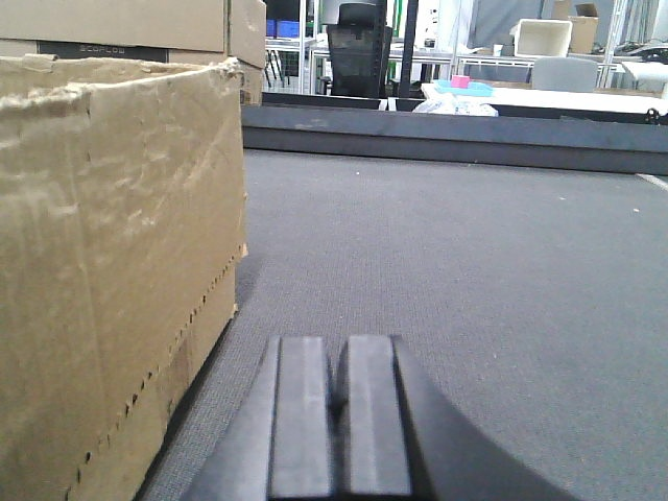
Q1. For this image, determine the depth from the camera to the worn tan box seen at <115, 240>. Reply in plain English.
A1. Looking through the camera, the worn tan box seen at <115, 240> is about 0.169 m away.

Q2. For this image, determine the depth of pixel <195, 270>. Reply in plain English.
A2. Looking through the camera, pixel <195, 270> is about 0.334 m away.

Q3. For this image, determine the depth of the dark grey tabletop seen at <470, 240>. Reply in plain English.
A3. Looking through the camera, the dark grey tabletop seen at <470, 240> is about 0.598 m away.

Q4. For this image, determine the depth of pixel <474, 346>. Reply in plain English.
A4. Looking through the camera, pixel <474, 346> is about 0.411 m away.

